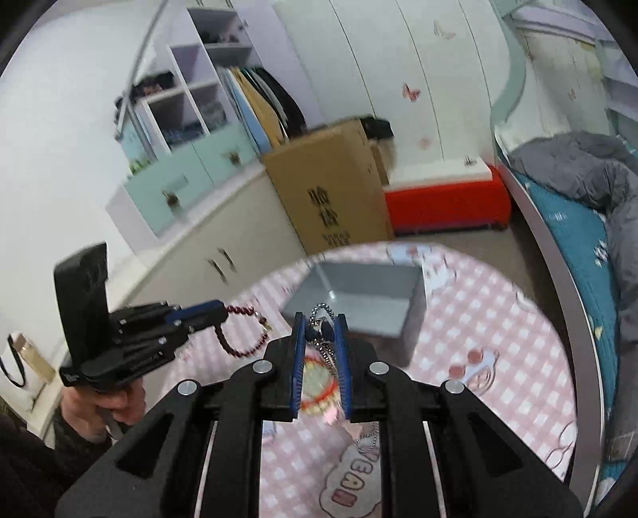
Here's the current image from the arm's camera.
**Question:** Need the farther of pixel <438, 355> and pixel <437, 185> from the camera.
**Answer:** Pixel <437, 185>.

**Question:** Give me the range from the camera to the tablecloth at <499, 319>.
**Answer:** 0.22 meters.

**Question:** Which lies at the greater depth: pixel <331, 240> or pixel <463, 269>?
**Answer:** Pixel <331, 240>.

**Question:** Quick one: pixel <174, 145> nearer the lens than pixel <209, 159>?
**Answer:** Yes.

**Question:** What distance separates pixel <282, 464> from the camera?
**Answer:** 0.19 meters.

